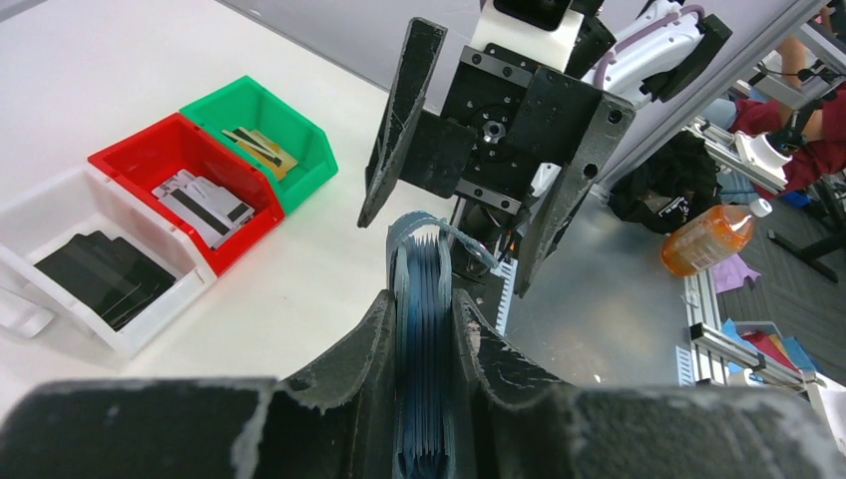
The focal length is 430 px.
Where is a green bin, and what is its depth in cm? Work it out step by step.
Pixel: (241, 105)
Endpoints: (218, 89), (318, 185)
Size in the image = √((318 - 218)² + (185 - 89)²) = 139 px
True size ≈ 18.3 cm
Distance from the camera = focal length × true size / size in the image = 430 × 18.3 / 139 = 56.6 cm
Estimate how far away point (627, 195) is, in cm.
89.9
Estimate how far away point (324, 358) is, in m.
0.088
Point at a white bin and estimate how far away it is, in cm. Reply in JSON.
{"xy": [80, 204], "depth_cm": 47.9}
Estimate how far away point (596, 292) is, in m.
0.771
